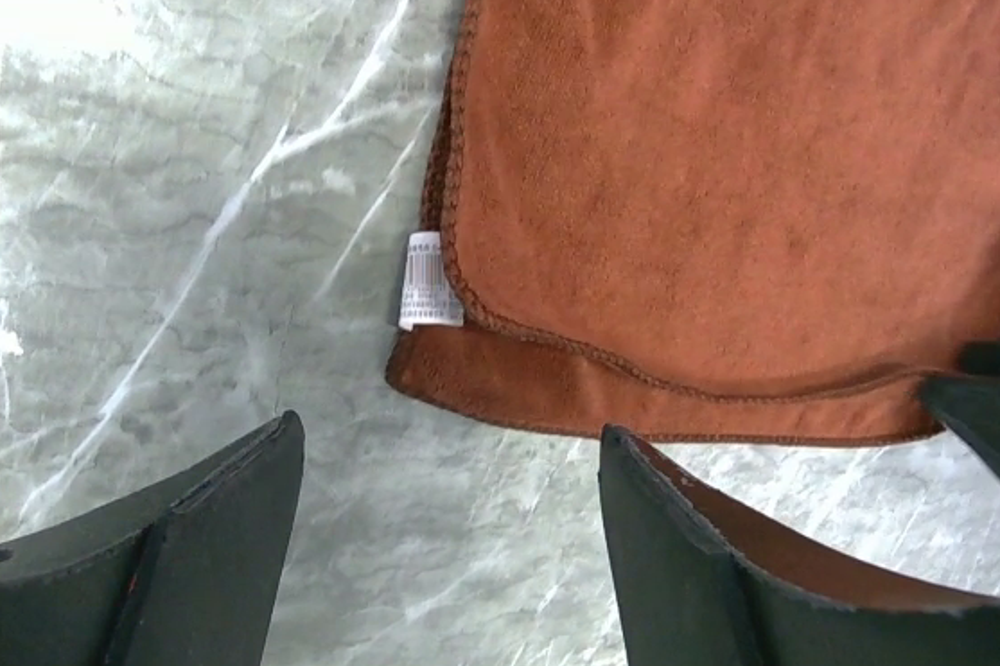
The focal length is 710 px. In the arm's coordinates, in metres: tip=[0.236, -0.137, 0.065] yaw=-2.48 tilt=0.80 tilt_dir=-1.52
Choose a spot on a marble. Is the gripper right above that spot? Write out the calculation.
Marble: pixel (169, 119)
Where the gripper would land: (357, 372)
Error right in the picture ≈ -0.042 m
Error up in the picture ≈ 0.066 m
Picture right, in the arm's axes = (cos(yaw), sin(yaw)) = (cos(-2.48), sin(-2.48)) = (-0.789, -0.614)
Picture up, in the arm's axes = (-sin(yaw), cos(yaw)) = (0.614, -0.789)
Move = error right × picture right + error up × picture up = -0.042 × (-0.789, -0.614) + 0.066 × (0.614, -0.789) = (0.074, -0.026) m
New position = tip + move = (0.236, -0.137) + (0.074, -0.026) = (0.310, -0.163) m
Distance to move = √(0.074² + (-0.026)²) = 0.078 m
Lined up (within 0.02 m)? 0.078 ≥ 0.02, so no
